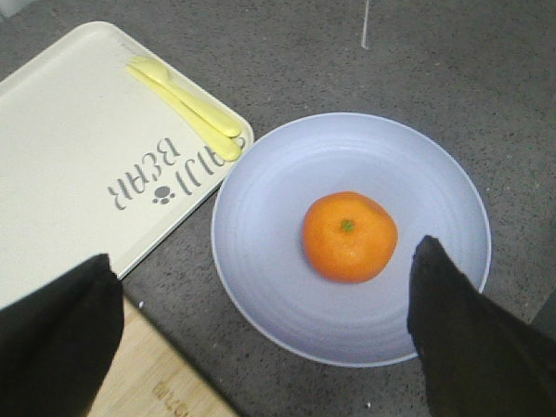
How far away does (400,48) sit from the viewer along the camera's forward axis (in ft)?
1.586

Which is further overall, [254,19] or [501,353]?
[254,19]

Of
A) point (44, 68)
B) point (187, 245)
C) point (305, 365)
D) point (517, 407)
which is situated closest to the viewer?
point (517, 407)

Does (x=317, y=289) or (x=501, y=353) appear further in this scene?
(x=317, y=289)

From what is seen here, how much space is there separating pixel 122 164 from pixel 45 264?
11.2 centimetres

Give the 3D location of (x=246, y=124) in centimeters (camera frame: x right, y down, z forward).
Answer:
(-3.1, -8.1, 43.7)

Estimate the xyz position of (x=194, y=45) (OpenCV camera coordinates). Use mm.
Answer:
(-94, -183, 506)

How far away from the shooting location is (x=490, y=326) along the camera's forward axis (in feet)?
0.262

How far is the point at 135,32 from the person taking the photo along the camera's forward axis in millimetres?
521

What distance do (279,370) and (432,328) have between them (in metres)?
0.281

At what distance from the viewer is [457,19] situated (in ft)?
1.624

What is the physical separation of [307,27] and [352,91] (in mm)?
103

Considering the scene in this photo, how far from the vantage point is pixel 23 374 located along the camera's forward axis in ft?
0.236

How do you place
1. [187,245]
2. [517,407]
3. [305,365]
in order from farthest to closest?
1. [187,245]
2. [305,365]
3. [517,407]

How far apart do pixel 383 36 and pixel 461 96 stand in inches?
4.30

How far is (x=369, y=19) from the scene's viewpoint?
19.89 inches

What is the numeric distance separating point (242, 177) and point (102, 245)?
138mm

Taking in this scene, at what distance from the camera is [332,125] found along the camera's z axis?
0.419 meters

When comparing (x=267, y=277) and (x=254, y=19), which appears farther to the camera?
(x=254, y=19)

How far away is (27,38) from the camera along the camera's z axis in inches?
20.81

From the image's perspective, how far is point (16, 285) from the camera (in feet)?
1.303

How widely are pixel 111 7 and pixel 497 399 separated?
1.927 ft

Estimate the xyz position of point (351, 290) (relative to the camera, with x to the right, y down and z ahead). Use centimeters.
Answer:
(6.0, 6.6, 37.4)
